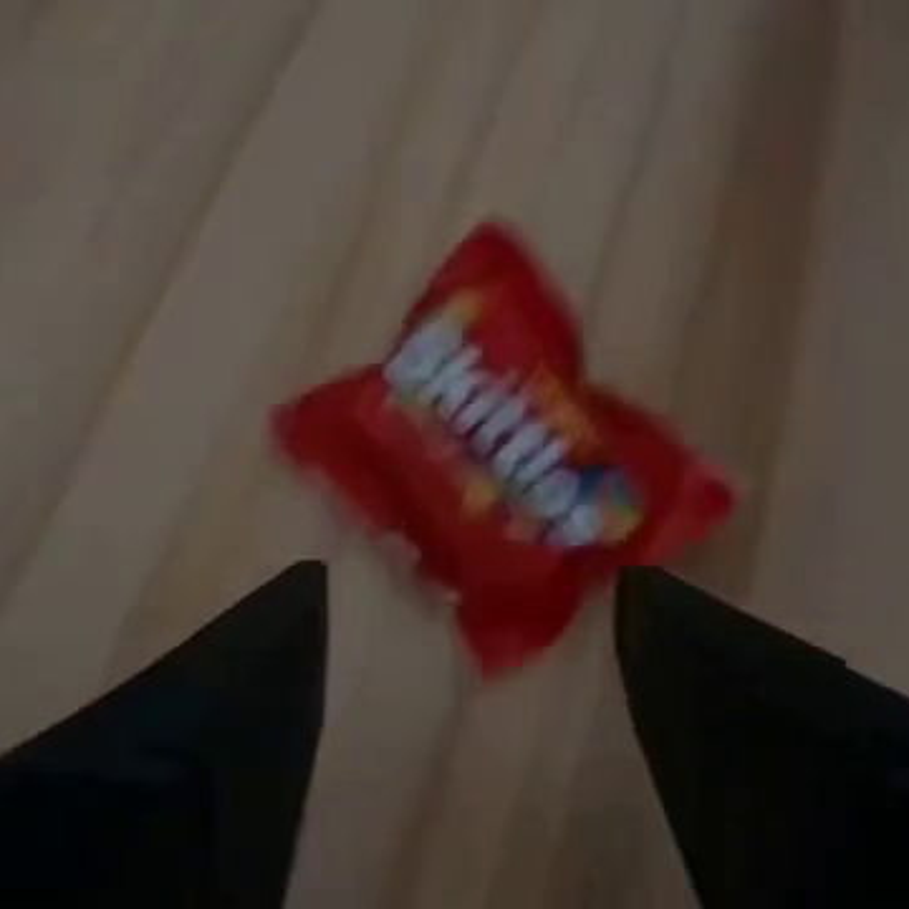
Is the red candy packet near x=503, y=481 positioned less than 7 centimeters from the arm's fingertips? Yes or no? yes
